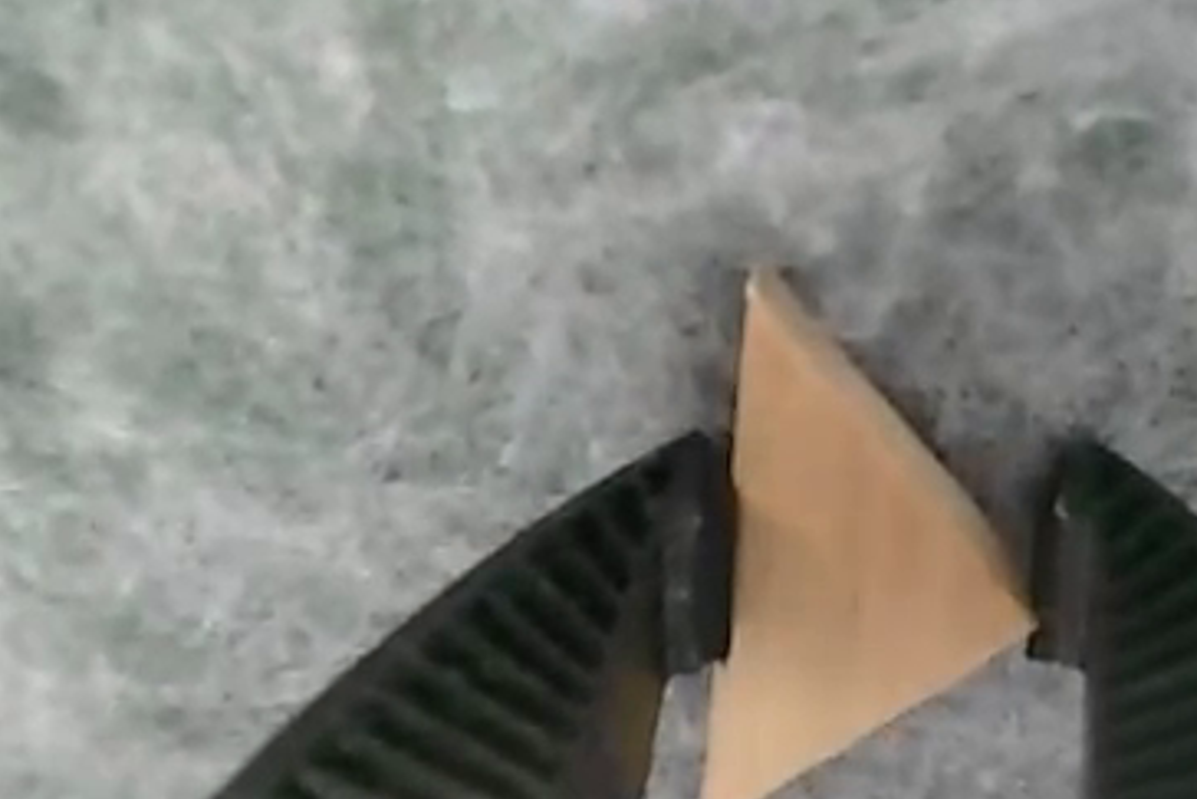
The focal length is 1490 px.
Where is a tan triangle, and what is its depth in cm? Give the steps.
Position in the image: (833, 600)
Edge pixels: (735, 548), (1014, 572)
Size in pixels = √((1014 - 735)² + (572 - 548)²) = 280 px
True size ≈ 2.1 cm
Distance = focal length × true size / size in pixels = 1490 × 2.1 / 280 = 11.2 cm
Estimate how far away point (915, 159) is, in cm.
10.9
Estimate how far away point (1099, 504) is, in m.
0.111
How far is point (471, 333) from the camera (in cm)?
11.4
